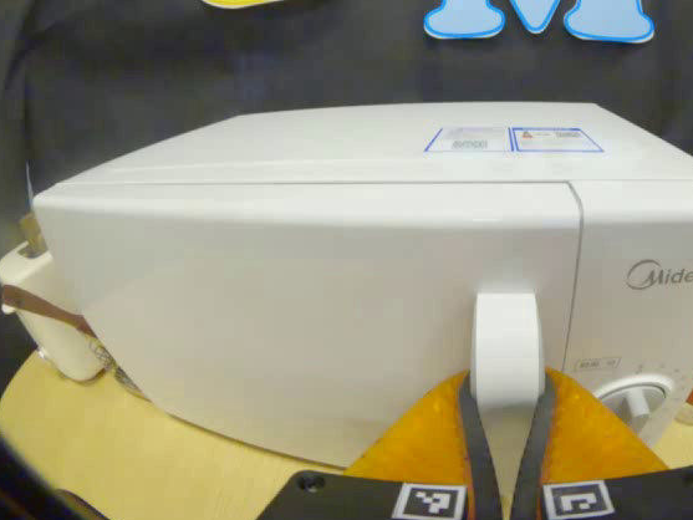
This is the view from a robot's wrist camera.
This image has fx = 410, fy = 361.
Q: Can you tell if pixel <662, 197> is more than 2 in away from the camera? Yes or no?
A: yes
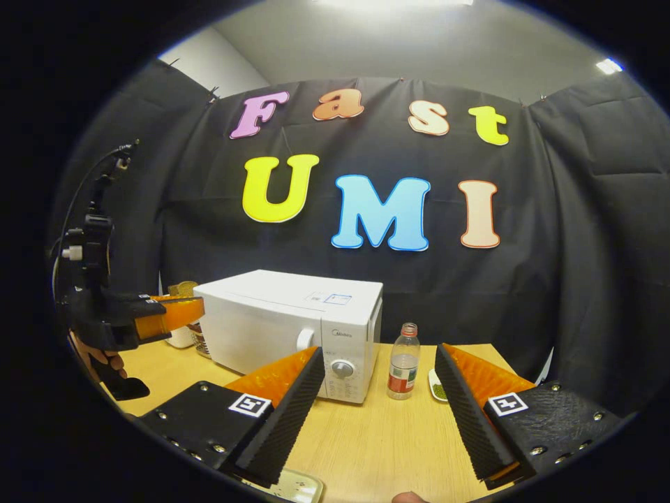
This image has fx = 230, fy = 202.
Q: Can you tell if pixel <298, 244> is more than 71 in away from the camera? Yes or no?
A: no
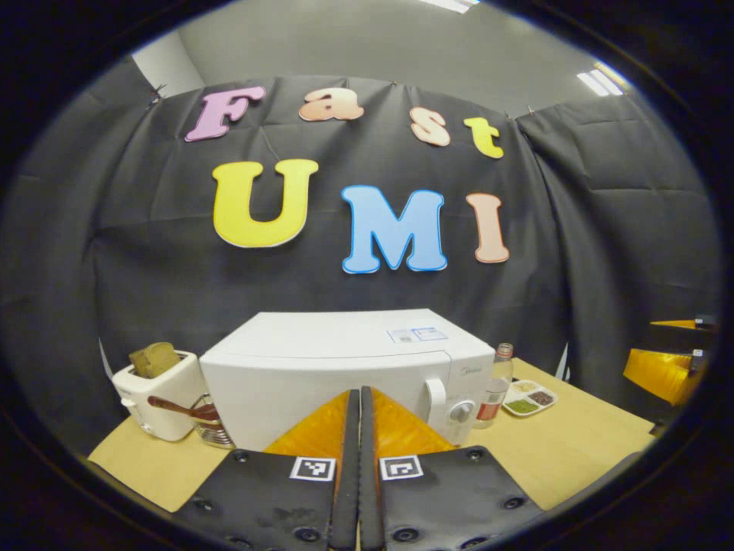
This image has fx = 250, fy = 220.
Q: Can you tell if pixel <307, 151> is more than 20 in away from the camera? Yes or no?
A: yes
